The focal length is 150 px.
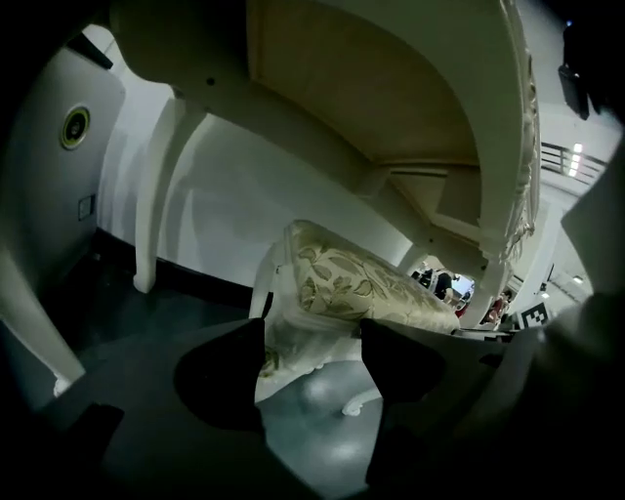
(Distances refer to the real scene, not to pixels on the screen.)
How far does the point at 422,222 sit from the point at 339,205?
33.9 cm

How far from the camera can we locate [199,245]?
37.9 centimetres

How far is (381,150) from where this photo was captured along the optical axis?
0.249 m

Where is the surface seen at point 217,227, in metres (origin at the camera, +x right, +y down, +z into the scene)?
(-0.280, -0.062, 0.376)

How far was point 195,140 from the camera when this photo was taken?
25.9cm

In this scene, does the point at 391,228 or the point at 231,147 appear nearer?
the point at 231,147

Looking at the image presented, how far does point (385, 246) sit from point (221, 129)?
0.695 meters

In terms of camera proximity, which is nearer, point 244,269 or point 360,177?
point 360,177

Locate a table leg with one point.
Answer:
(150, 194)

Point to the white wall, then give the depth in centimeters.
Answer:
[244,205], 37.5 centimeters

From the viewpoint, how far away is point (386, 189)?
37.4cm

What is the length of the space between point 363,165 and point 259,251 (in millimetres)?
396

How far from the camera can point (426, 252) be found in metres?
0.534

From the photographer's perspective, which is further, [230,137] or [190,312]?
[190,312]

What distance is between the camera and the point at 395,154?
23.6 cm

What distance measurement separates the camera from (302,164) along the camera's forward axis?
14.56 inches

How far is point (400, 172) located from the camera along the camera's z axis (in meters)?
0.273

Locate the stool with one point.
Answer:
[351,284]

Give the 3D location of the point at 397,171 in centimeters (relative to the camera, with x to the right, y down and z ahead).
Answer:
(18.0, -16.8, 27.6)

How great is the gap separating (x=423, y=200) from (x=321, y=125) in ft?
1.068
